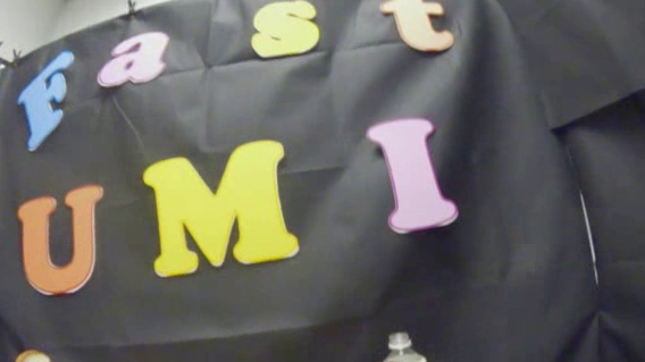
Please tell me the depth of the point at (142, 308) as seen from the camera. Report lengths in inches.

28.6 inches from the camera.

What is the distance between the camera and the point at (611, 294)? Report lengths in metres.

0.641 metres, roughly.

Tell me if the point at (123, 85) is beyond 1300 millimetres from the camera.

No

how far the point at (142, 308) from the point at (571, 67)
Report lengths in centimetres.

That's roughly 126.4 centimetres.

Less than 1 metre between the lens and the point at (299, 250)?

Yes

